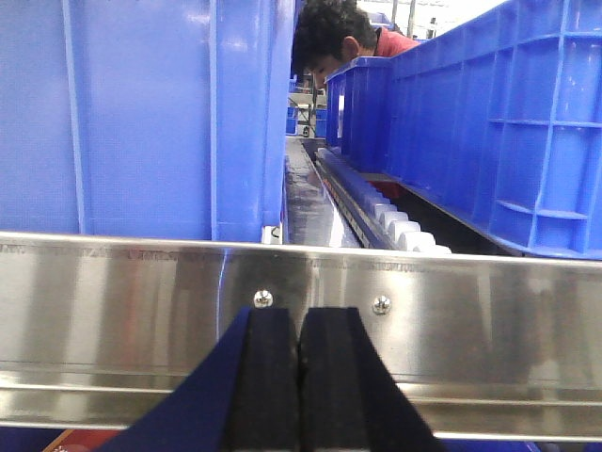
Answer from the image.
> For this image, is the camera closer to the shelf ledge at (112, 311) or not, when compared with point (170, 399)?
No
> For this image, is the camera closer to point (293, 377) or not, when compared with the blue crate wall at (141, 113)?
Yes
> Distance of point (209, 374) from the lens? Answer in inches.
That's 3.3 in.
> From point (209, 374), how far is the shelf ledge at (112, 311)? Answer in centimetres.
About 15.4 cm, straight-line.
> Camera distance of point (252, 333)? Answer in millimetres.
99 mm from the camera.
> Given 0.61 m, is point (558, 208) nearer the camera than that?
Yes
